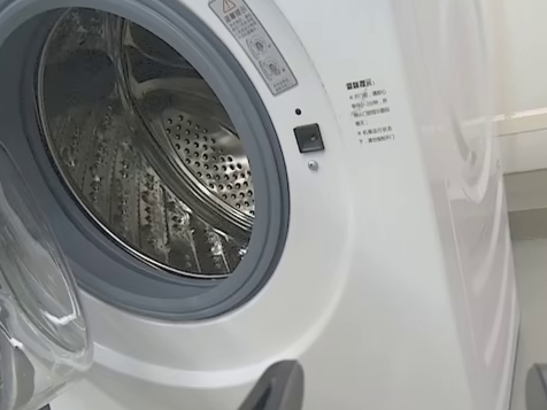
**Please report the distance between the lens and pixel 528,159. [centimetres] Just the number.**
125.2

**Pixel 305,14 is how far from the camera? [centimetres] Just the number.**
42.1

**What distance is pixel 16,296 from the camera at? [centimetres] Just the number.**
42.6

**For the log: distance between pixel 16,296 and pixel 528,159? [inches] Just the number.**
44.5

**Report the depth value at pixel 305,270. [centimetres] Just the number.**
53.5

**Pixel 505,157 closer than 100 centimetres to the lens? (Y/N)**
N

